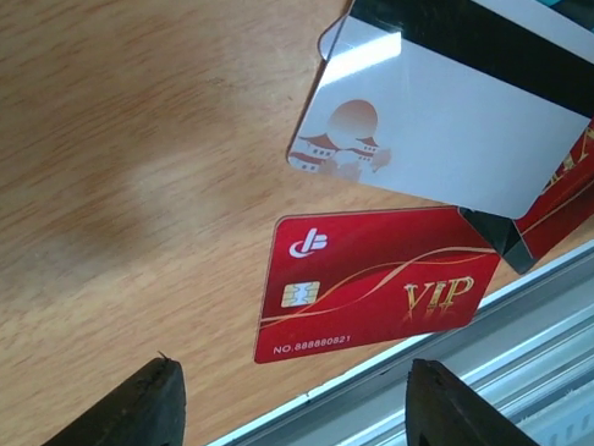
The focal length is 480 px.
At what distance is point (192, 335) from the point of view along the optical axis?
132mm

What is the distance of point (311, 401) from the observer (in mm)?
202

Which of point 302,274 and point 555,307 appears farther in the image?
point 555,307

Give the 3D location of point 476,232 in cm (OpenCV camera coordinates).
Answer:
(5.6, 0.3, 15.1)

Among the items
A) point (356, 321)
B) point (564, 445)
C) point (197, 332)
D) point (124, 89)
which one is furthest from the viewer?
point (564, 445)

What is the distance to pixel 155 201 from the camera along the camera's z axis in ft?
0.344

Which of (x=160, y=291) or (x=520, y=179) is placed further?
(x=520, y=179)

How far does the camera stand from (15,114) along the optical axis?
0.278 ft

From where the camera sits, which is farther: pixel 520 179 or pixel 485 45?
pixel 520 179

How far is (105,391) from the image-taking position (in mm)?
131

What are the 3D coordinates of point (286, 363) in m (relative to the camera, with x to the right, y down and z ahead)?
(-0.003, 0.045, 0.154)

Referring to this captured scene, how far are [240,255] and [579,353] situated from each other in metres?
0.192

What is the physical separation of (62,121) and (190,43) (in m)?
0.028

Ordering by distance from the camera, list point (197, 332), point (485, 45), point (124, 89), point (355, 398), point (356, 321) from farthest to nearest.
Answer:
point (355, 398), point (356, 321), point (197, 332), point (485, 45), point (124, 89)

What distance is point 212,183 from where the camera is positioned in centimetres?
10.8

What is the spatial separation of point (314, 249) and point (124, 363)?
0.060 meters

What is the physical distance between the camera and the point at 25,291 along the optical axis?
0.346 feet

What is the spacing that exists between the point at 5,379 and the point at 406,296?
0.115 m

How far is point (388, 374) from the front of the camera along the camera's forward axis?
0.205 meters

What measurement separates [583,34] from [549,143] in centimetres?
3.0

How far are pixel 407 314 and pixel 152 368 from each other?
9.9 cm

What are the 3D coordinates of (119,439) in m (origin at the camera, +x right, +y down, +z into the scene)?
(-0.025, 0.031, 0.068)

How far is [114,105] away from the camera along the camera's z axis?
0.297 feet
